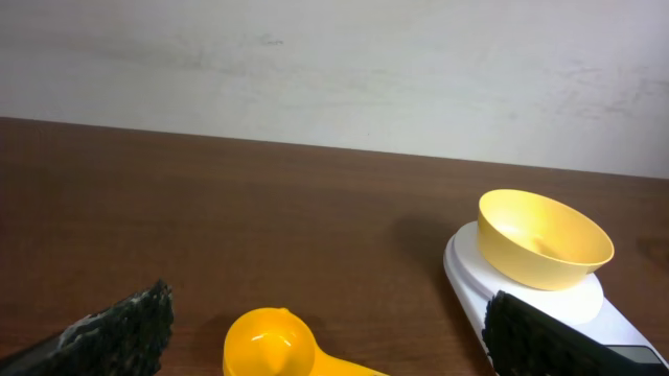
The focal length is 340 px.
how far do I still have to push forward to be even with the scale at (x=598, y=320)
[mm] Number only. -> 154
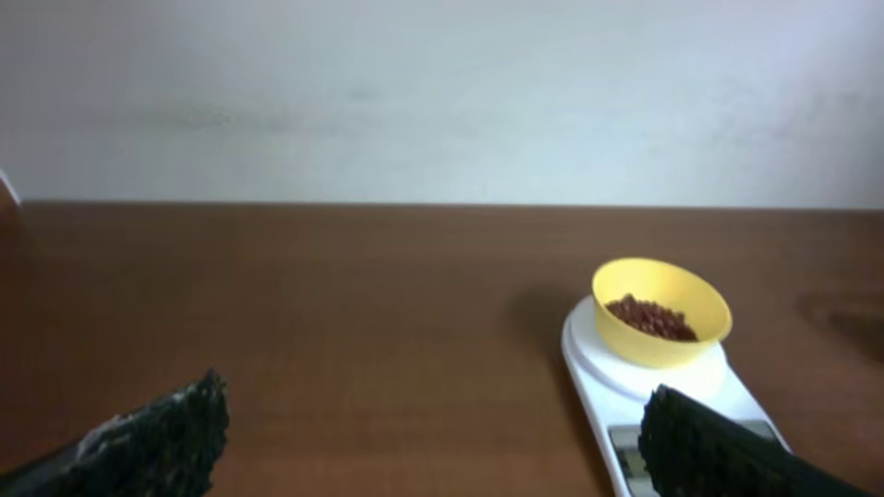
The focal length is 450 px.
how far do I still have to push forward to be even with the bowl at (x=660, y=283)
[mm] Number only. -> 323
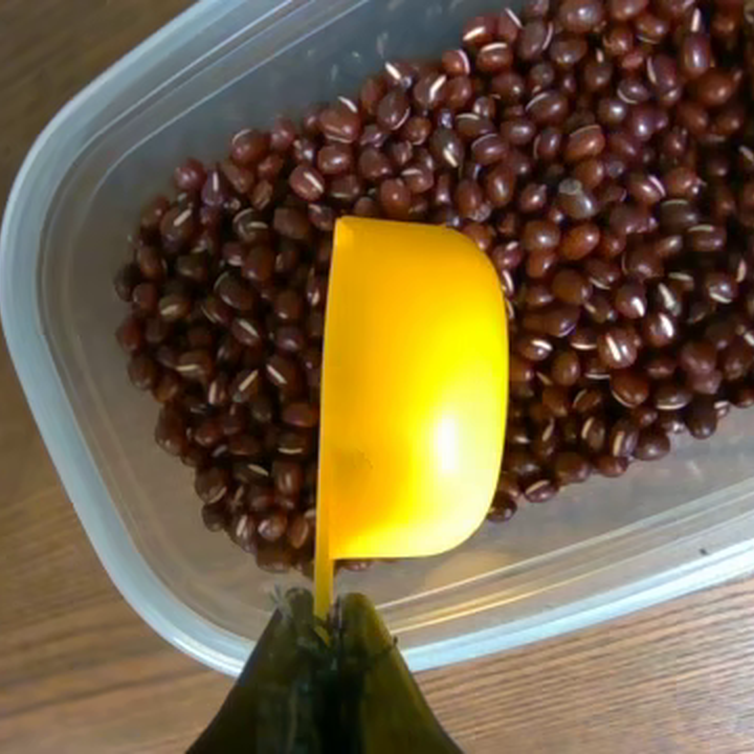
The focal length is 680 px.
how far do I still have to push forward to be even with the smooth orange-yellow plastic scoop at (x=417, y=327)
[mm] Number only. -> 23
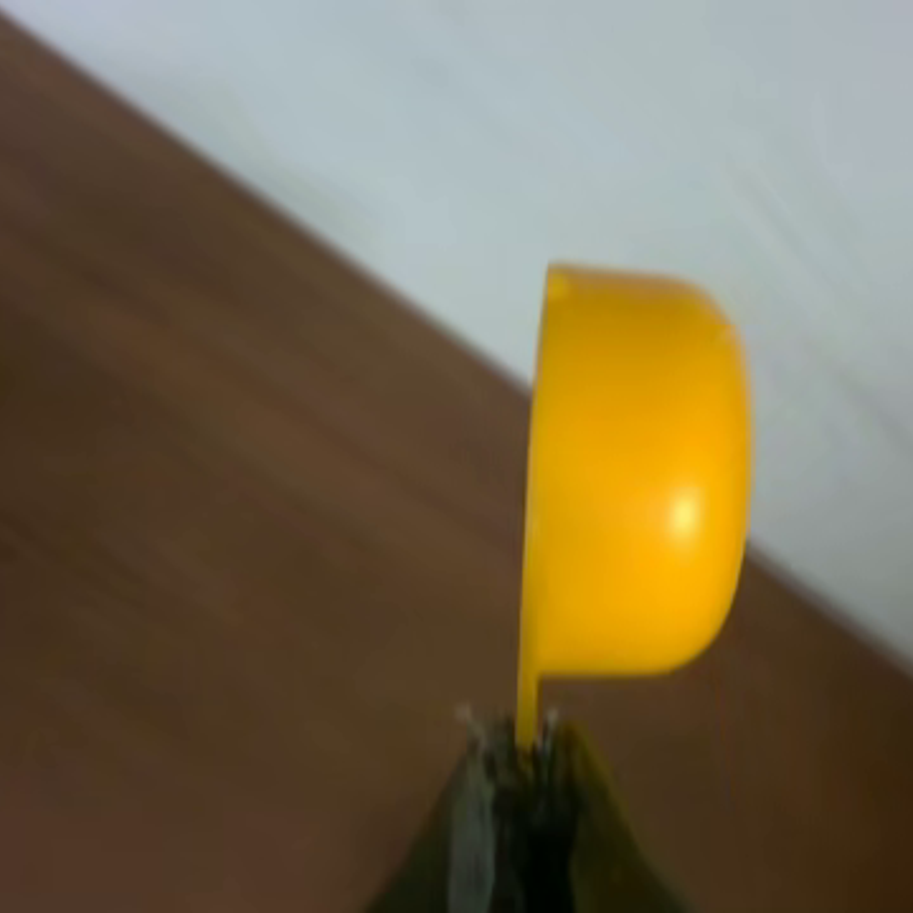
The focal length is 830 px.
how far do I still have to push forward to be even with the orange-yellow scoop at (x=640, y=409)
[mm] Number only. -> 21
